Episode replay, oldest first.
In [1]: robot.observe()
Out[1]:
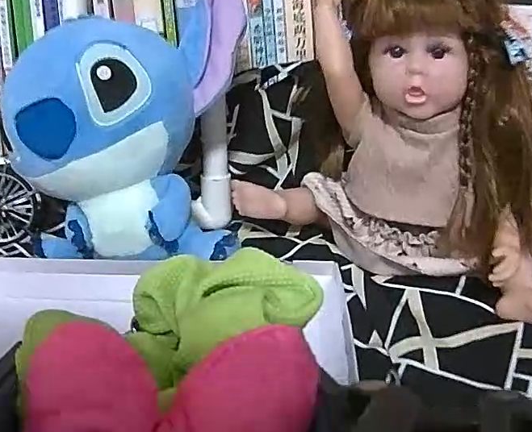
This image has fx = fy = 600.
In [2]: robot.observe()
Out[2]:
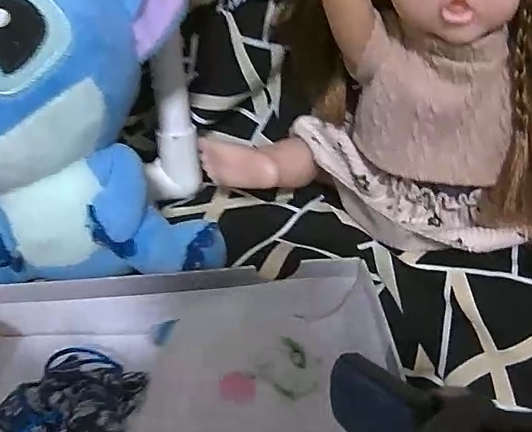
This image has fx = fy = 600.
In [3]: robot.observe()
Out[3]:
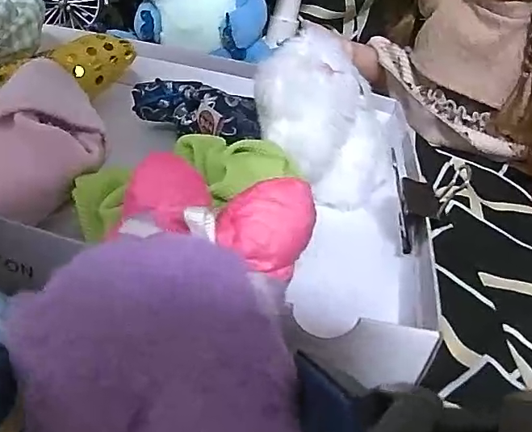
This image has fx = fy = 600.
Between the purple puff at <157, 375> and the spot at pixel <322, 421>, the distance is 0.04 m.
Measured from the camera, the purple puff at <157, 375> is 0.14 m away.
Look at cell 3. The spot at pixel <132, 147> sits 0.31 m from the camera.
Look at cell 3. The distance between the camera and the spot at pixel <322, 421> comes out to 0.13 m.
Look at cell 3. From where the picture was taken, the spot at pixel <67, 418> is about 0.13 m away.
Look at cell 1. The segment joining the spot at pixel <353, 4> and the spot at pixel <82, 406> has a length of 0.34 m.
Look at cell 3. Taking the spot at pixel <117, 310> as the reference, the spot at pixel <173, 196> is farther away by 0.04 m.
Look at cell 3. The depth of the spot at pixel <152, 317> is 0.14 m.
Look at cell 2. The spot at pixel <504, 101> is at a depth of 0.28 m.
